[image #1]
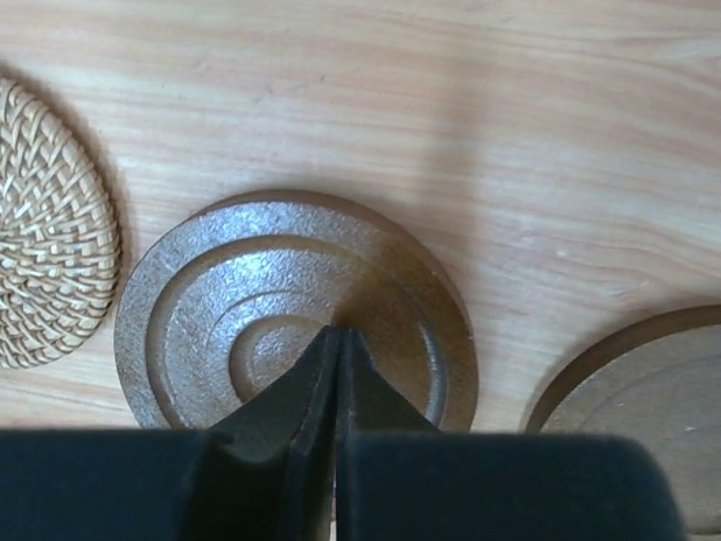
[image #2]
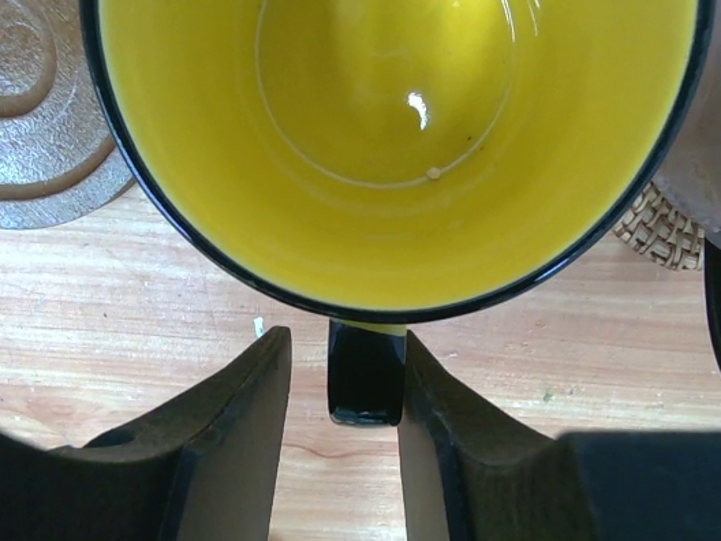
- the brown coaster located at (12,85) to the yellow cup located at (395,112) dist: 4.5 in.
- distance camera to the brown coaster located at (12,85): 6.2 in.
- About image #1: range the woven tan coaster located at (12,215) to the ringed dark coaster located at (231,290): 2.8 in.
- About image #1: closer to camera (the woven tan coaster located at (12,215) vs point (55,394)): The woven tan coaster located at (12,215).
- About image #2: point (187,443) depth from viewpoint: 2.8 in.
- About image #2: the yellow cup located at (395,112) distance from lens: 6.2 in.
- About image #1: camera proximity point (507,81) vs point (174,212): Point (507,81).
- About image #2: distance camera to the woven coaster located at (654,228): 6.8 in.
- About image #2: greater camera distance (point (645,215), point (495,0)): Point (645,215).
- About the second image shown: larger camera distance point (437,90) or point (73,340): Point (73,340).
